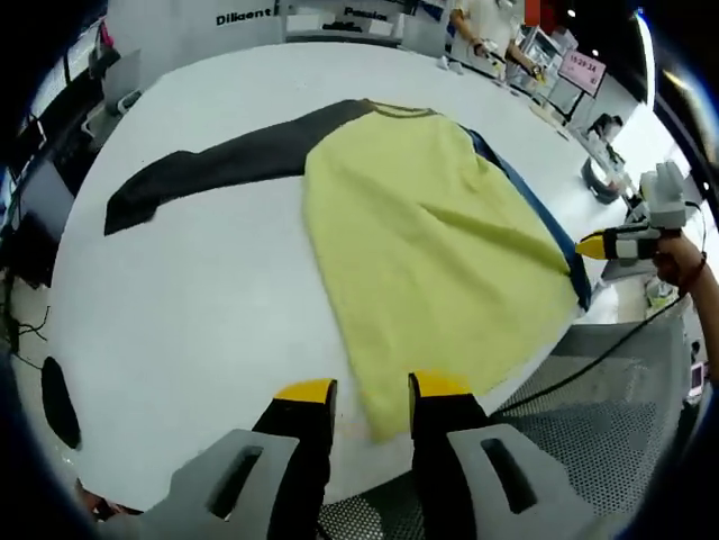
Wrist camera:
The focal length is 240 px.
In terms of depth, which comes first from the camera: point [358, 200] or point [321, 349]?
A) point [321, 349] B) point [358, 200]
A
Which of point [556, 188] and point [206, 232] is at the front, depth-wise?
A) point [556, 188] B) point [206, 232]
B
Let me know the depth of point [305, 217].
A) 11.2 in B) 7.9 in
B
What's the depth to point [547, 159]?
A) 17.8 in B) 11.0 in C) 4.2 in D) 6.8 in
A
